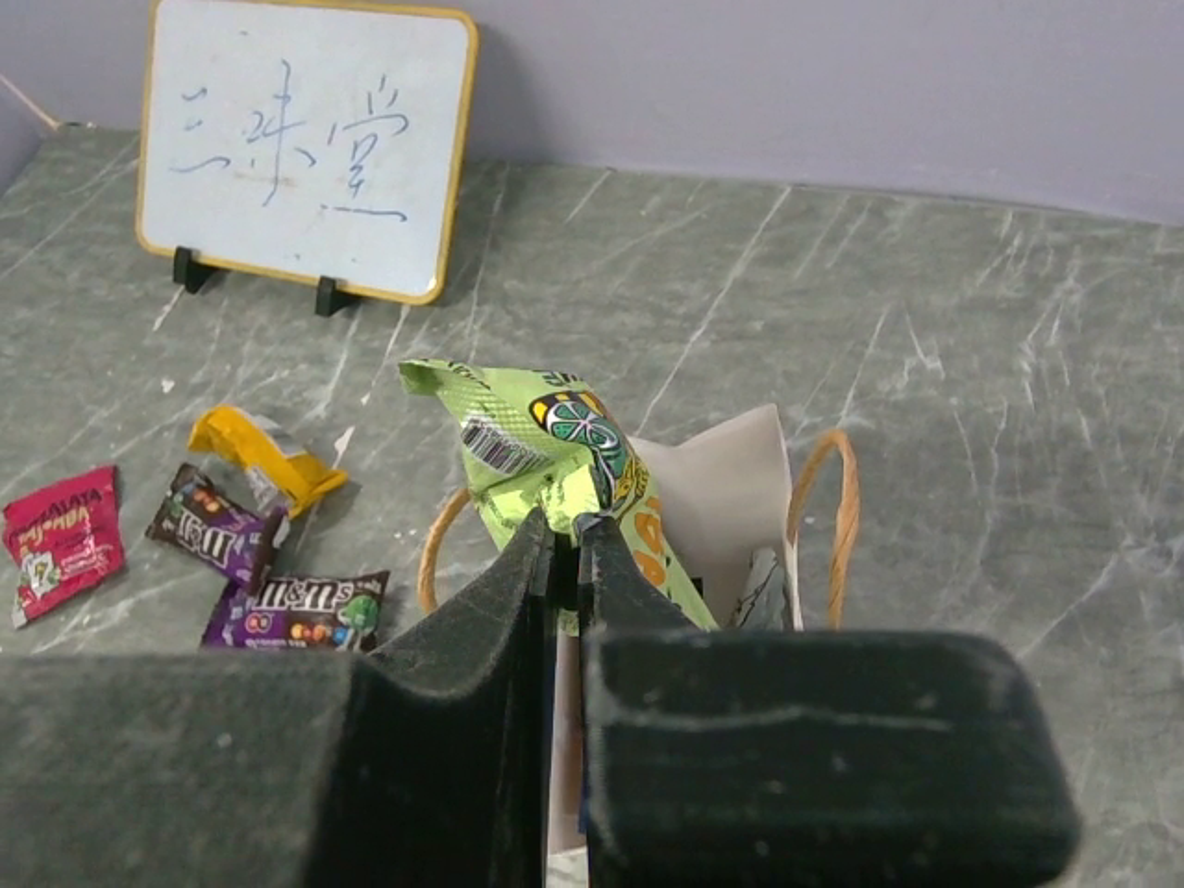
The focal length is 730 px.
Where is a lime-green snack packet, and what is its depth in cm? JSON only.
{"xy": [544, 443], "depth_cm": 14.6}
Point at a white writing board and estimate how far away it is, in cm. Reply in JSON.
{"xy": [302, 143], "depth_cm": 56.6}
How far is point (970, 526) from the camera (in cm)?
43.7
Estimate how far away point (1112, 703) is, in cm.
38.4
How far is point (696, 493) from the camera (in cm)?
32.1
